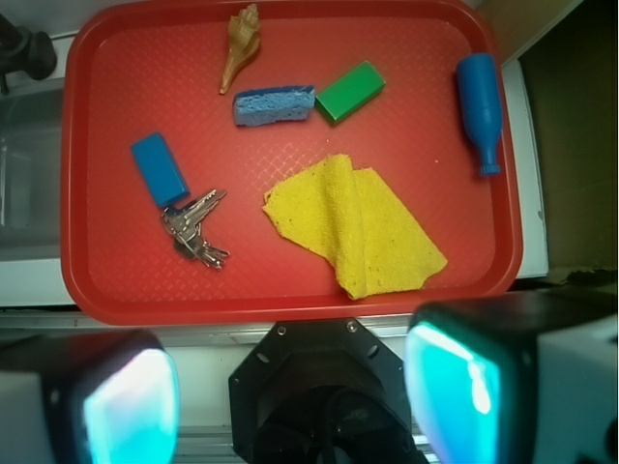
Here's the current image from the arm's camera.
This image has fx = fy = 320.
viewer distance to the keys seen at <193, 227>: 278 millimeters.
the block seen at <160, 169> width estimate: 32 millimeters.
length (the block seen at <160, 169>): 64 millimeters.
